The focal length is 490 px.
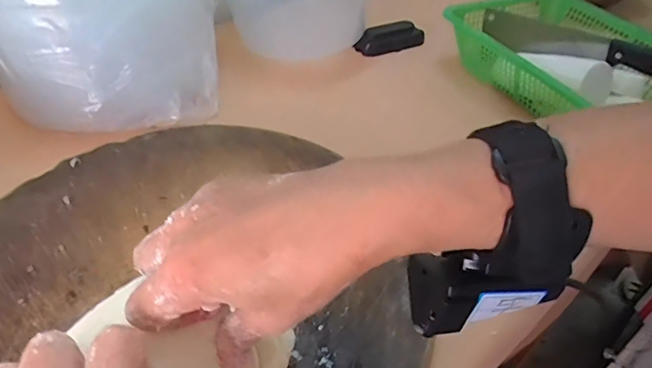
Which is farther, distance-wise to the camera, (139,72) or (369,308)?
(139,72)

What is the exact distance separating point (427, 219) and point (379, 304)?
177mm

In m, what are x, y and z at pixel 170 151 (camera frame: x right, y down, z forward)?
(-0.146, -0.030, 0.460)

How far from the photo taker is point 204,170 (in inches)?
17.67

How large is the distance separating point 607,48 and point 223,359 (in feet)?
1.730

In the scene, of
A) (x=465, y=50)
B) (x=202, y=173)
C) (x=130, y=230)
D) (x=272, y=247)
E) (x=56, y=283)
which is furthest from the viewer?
(x=465, y=50)

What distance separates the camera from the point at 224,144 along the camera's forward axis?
0.473 meters

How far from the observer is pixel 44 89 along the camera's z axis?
19.81 inches

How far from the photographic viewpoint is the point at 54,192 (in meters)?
0.415

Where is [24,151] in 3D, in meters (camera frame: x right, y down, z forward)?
(-0.320, -0.034, 0.521)

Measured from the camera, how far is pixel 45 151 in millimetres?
519

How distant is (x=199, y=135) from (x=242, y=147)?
0.045 meters

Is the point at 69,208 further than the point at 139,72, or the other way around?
the point at 139,72

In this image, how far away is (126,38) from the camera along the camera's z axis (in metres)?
0.492

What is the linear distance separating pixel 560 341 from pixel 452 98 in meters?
0.718

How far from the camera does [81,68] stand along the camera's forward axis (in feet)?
1.587

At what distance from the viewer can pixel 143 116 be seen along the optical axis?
532mm

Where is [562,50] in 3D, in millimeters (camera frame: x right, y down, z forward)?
(294, -166, 607)

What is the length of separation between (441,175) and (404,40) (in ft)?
1.834

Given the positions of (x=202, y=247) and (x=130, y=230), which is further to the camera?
(x=130, y=230)

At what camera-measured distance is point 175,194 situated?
0.420 m

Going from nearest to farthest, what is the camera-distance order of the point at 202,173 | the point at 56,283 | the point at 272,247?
the point at 272,247 → the point at 56,283 → the point at 202,173

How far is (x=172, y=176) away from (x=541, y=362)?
1.005m
